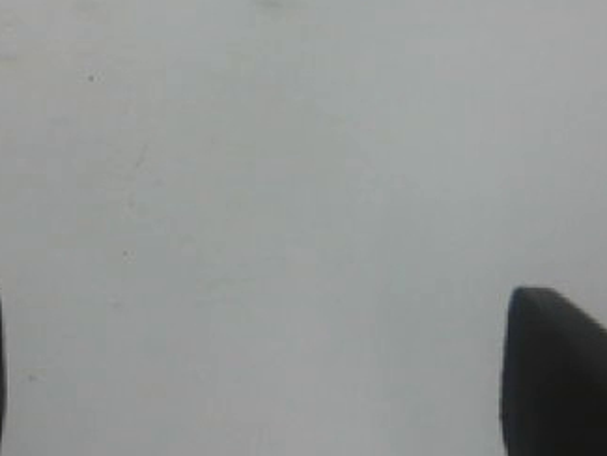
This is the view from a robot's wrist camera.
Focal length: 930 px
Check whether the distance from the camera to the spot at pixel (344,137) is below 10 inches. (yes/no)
No.
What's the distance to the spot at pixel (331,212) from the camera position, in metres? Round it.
It's 0.42 metres away.
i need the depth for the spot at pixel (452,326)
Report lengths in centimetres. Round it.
Roughly 39 centimetres from the viewpoint.
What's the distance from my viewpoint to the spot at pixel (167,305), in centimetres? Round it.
39 centimetres.
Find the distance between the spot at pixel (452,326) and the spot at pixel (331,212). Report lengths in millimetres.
72 millimetres or so.
